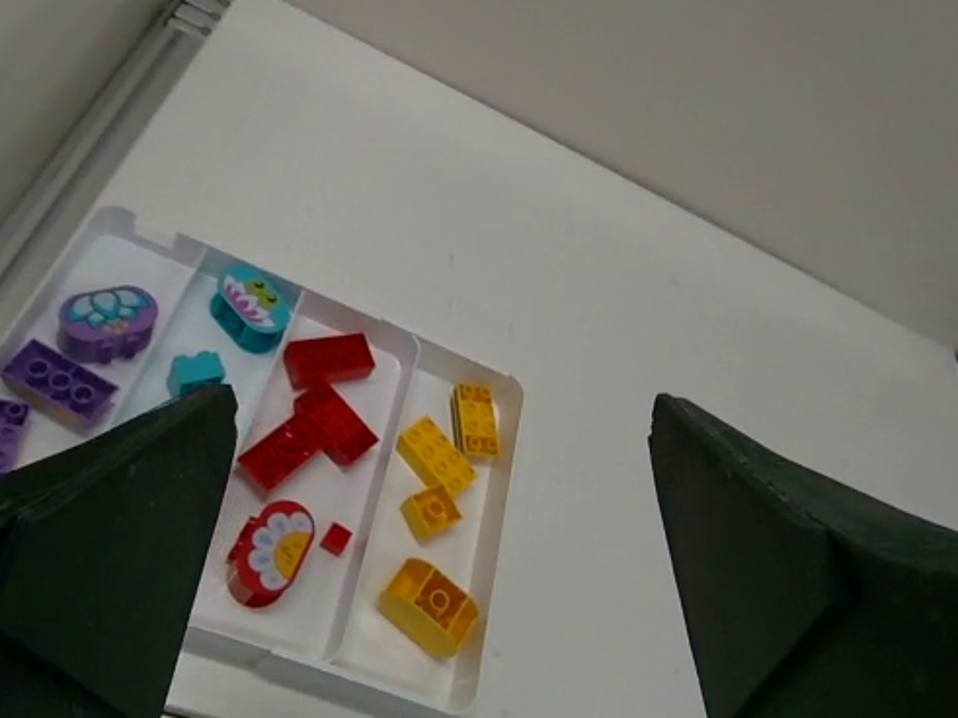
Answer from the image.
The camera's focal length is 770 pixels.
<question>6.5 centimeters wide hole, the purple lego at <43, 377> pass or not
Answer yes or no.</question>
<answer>yes</answer>
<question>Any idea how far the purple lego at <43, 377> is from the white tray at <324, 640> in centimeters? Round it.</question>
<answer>25 centimeters</answer>
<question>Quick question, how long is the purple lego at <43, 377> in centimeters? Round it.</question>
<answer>6 centimeters</answer>
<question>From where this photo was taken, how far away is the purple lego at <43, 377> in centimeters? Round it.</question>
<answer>48 centimeters</answer>
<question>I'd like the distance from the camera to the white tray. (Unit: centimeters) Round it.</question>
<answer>49 centimeters</answer>
